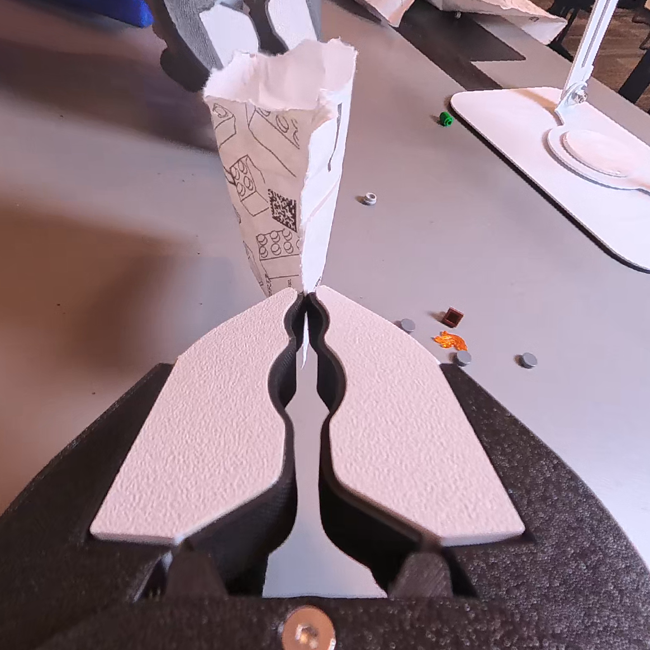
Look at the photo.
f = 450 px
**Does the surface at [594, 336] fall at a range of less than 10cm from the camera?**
No

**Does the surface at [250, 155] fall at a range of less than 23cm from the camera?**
Yes

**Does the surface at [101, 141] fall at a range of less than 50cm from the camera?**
Yes

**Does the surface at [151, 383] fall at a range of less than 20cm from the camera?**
Yes

